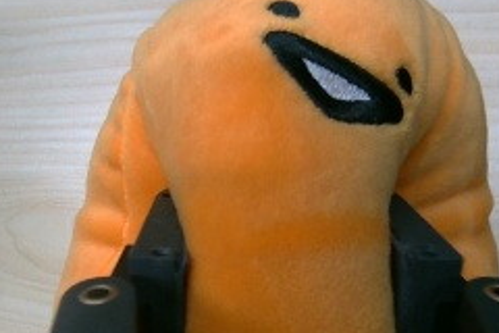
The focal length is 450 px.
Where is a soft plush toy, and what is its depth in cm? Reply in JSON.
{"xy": [298, 105], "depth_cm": 7.0}
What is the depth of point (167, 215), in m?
0.086
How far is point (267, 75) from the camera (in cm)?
6.9
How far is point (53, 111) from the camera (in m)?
0.225
